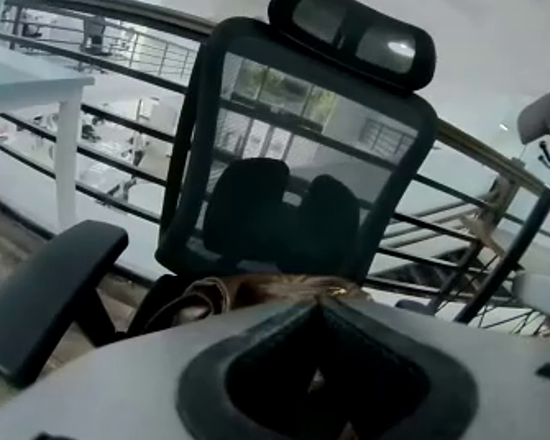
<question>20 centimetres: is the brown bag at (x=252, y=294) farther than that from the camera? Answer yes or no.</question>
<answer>Yes</answer>
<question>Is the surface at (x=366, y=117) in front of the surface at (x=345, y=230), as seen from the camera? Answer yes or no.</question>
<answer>Yes</answer>
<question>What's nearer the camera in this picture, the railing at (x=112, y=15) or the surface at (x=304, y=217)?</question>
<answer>The surface at (x=304, y=217)</answer>
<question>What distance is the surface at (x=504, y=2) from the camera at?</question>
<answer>About 162.0 centimetres</answer>
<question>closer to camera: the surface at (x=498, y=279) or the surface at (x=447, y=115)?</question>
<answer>The surface at (x=498, y=279)</answer>
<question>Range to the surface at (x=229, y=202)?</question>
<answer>About 48.5 centimetres</answer>
